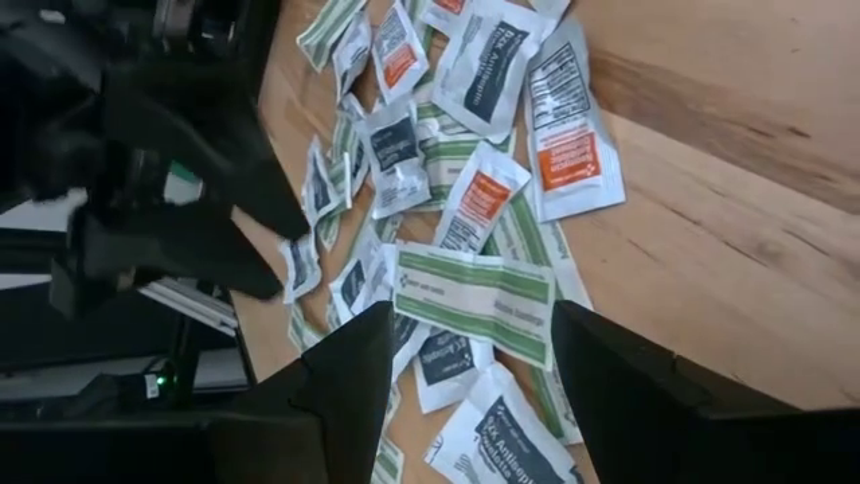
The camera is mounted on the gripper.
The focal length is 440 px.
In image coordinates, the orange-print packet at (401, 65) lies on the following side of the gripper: left.
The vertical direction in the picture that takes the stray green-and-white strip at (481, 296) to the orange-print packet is up.
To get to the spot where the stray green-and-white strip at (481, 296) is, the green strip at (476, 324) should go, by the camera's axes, 2 mm right, 11 mm up and 1 mm back.
